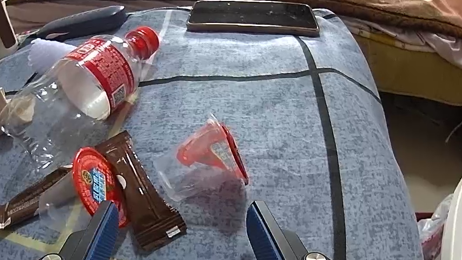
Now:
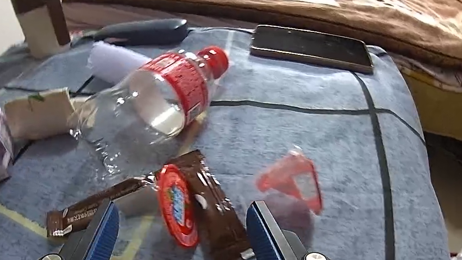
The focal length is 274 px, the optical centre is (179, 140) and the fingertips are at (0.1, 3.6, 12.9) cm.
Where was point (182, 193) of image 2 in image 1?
[104, 175]
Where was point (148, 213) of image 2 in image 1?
[77, 200]
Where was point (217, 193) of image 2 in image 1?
[137, 172]
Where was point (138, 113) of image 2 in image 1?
[72, 102]
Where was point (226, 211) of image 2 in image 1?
[146, 190]
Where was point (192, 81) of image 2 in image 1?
[112, 63]
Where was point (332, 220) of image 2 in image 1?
[268, 190]
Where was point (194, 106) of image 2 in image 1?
[118, 88]
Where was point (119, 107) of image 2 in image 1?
[50, 99]
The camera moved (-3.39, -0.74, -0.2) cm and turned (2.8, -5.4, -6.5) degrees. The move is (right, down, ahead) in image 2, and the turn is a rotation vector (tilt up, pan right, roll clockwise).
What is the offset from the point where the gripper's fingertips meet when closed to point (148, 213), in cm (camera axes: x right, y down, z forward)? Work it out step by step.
Match in image 1: (77, 200)
Lens distortion: too large to triangulate
Depth ≈ 17.3 cm
Right of the camera ≈ -2.0 cm
Down from the camera ≈ 4.8 cm
Offset = (right, down, depth) - fingertips = (-2.0, 4.8, 17.3) - (0.1, 3.6, 12.9) = (-2.1, 1.2, 4.4) cm
Would the fingertips close on that exact spot? no
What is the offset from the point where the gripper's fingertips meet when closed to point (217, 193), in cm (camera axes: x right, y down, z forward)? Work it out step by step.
Match in image 1: (137, 172)
Lens distortion: small
With the camera's turn undone = (137, 172) rotated by (-2.8, 5.4, 6.5) degrees = (159, 182)
Shift in x = 159 - 217 = -58 px
Pixels from centre = 159 - 179 = -20 px
Depth = (focal length * move right - pixels from centre * move ahead) / shift = (274 * (-3.39) - (-20) * (-0.2)) / (-58) = (-928.86 - 4) / (-58) = -932.86 / (-58) = 16.1 cm
Right of the camera = (x - centre x) * depth / focal length = (217 - 179) * 16.1 / 274 = 2.2 cm
Down from the camera = (y - centre y) * depth / focal length = (193 - 140) * 16.1 / 274 = 3.1 cm
Offset = (right, down, depth) - fingertips = (2.2, 3.1, 16.1) - (0.1, 3.6, 12.9) = (2.1, -0.5, 3.2) cm
Would the fingertips close on that exact spot? no
